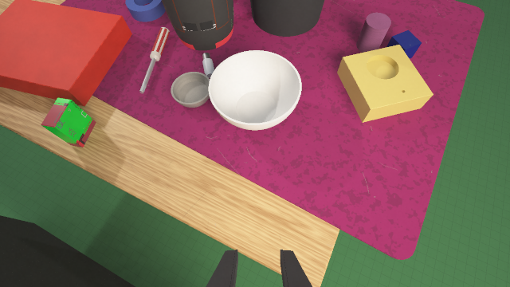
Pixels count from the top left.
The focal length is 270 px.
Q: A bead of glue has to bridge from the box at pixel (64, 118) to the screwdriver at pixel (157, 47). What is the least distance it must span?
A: 6.8 cm
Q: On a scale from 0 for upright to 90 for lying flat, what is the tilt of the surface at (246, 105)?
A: 90 degrees
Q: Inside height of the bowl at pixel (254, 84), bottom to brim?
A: 4.5 cm
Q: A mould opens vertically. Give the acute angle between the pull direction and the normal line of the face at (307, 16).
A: 86 degrees
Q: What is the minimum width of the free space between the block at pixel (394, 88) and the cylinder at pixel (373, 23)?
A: 1.9 cm
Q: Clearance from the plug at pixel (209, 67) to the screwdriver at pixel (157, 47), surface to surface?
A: 6.1 cm
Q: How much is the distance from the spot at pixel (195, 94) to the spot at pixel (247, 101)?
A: 7.2 cm
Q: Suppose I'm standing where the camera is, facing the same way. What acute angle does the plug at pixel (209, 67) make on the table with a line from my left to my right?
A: 77 degrees
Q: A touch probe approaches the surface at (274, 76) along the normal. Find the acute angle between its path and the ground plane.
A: 31 degrees
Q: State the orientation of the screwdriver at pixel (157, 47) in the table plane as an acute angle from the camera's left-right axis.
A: 83 degrees
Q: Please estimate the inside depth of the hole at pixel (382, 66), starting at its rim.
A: 0.9 cm
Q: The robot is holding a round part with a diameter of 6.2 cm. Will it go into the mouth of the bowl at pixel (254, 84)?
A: Yes
